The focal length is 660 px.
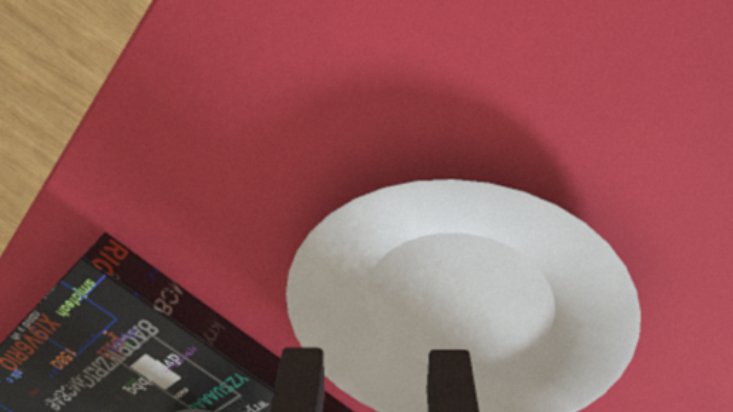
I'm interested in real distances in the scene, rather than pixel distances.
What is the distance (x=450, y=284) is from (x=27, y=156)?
145.4cm

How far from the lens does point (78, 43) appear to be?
1.288 meters

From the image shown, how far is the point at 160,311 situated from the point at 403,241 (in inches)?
4.45

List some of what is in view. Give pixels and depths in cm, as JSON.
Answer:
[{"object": "book", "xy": [134, 368], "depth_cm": 31.5}, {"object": "plate", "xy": [464, 292], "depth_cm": 26.7}]

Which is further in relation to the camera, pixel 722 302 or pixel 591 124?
pixel 722 302

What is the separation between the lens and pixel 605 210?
236mm

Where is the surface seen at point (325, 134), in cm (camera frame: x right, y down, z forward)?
(-1.5, -2.6, 24.0)

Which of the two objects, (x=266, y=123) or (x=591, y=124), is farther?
(x=266, y=123)

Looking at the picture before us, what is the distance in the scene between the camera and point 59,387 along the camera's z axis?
336 millimetres

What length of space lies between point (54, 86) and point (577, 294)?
1.346 metres

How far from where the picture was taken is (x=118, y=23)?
124.6 cm

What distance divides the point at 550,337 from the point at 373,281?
0.077 m

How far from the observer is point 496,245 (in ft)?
0.821

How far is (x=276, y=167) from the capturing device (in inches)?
9.96

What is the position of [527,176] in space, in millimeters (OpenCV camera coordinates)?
(58, -11, 234)

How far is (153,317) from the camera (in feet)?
0.954

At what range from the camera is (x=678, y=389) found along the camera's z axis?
283 mm
